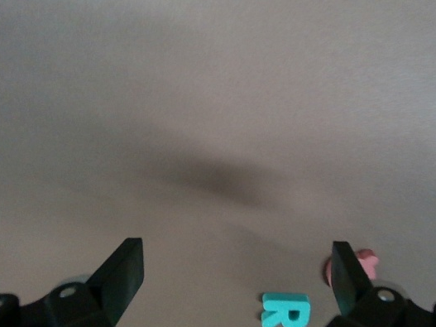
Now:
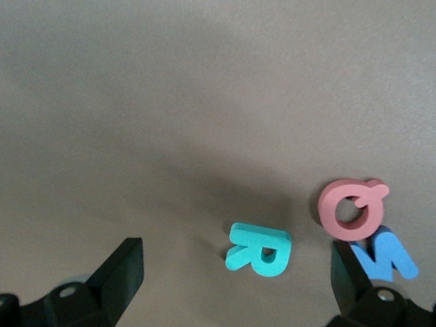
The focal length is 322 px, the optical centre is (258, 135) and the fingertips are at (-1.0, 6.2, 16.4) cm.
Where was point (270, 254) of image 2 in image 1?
[295, 314]
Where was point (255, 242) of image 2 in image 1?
[282, 308]
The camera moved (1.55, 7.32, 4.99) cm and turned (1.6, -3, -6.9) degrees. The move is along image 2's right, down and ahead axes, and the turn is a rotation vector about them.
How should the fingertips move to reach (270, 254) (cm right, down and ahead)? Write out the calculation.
Same point in image 1: (295, 314)
Lens distortion: small
Corrected for the turn = (295, 314) rotated by (-1.6, 3, 6.9) degrees = (290, 331)
Shift in y = 331 - 254 = 77 px
Pixels from centre = 331 - 135 = 196 px
Depth = (focal length * move down - pixels from centre * move ahead) / shift = (322 * 7.32 - 196 * 4.99) / 77 = (2357.04 - 978.04) / 77 = 1379 / 77 = 17.9 cm
Right of the camera = (x - centre x) * depth / focal length = (270 - 258) * 17.9 / 322 = 0.7 cm
Down from the camera = (y - centre y) * depth / focal length = (254 - 135) * 17.9 / 322 = 6.6 cm
Offset = (right, down, depth) - fingertips = (0.7, 6.6, 17.9) - (-1.0, 6.2, 16.4) = (1.7, 0.4, 1.5) cm
Between the fingers? maybe
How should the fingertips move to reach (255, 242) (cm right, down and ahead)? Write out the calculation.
Same point in image 1: (282, 308)
Lens distortion: small
Corrected for the turn = (282, 308) rotated by (-1.6, 3, 6.9) degrees = (278, 323)
Shift in y = 323 - 242 = 81 px
Pixels from centre = 323 - 135 = 188 px
Depth = (focal length * move down - pixels from centre * move ahead) / shift = (322 * 7.32 - 188 * 4.99) / 81 = (2357.04 - 938.12) / 81 = 1418.92 / 81 = 17.5 cm
Right of the camera = (x - centre x) * depth / focal length = (255 - 258) * 17.5 / 322 = -0.2 cm
Down from the camera = (y - centre y) * depth / focal length = (242 - 135) * 17.5 / 322 = 5.8 cm
Offset = (right, down, depth) - fingertips = (-0.2, 5.8, 17.5) - (-1.0, 6.2, 16.4) = (0.8, -0.4, 1.1) cm
Between the fingers? maybe
